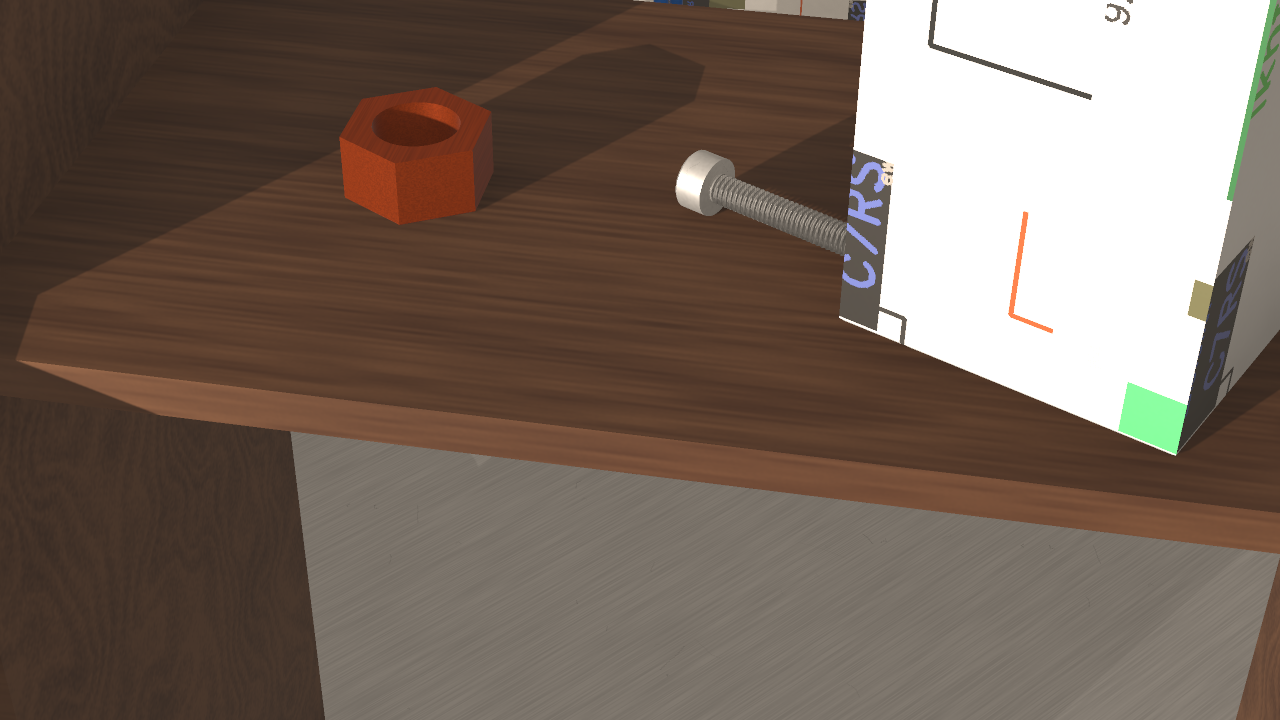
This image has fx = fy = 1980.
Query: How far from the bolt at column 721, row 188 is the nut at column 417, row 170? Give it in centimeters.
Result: 5.6 cm.
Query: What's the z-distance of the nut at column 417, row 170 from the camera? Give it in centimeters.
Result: 36.5 cm.
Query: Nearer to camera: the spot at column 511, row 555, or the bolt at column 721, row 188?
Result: The bolt at column 721, row 188.
